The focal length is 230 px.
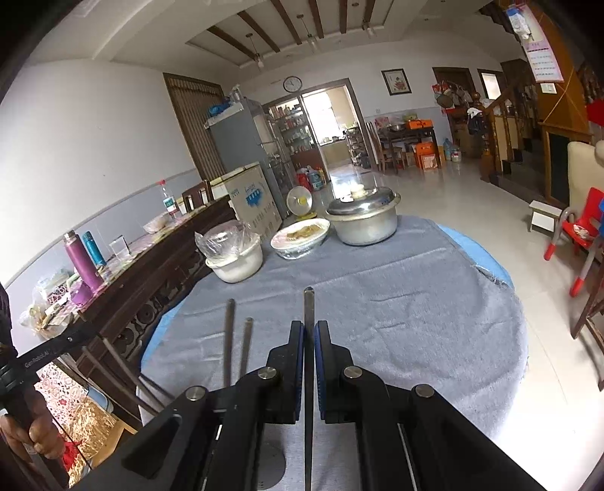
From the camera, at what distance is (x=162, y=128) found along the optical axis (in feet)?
5.905

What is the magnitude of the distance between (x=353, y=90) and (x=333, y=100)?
49.4cm

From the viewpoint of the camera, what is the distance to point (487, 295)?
11.90 inches

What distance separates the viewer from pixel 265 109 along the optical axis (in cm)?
386.6

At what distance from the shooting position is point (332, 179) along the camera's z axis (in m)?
4.460

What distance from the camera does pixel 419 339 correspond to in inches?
12.00

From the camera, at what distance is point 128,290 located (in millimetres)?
501

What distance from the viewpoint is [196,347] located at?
1.488 feet

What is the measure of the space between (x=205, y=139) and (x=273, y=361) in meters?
3.306

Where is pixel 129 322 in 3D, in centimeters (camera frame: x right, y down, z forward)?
(-48.1, 15.2, 48.4)

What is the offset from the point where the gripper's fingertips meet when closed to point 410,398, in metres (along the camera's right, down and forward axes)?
(0.034, 0.008, -0.065)

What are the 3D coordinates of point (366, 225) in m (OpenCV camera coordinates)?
(0.149, -0.100, 0.555)

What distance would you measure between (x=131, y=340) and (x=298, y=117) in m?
4.728

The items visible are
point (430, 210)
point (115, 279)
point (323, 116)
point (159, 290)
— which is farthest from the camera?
point (323, 116)

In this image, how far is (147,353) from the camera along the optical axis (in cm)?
48.1

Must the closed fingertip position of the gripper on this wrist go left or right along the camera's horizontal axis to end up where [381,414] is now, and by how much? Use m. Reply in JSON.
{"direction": "right", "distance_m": 0.021}

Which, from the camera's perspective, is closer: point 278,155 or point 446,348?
point 446,348

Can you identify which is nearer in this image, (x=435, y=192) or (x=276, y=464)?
(x=276, y=464)

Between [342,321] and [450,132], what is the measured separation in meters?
5.076

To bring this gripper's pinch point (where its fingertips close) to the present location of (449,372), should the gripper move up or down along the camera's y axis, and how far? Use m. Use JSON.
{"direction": "down", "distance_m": 0.104}

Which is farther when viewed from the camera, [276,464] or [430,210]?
[430,210]

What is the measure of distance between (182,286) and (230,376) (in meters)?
0.477

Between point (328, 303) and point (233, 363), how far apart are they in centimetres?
21.8

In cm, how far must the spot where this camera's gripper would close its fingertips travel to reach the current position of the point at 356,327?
26.6

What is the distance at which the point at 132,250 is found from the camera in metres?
0.757

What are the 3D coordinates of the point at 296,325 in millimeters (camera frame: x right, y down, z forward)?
(-5, 30, 114)

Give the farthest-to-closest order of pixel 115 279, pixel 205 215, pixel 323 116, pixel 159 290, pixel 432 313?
1. pixel 323 116
2. pixel 205 215
3. pixel 159 290
4. pixel 115 279
5. pixel 432 313
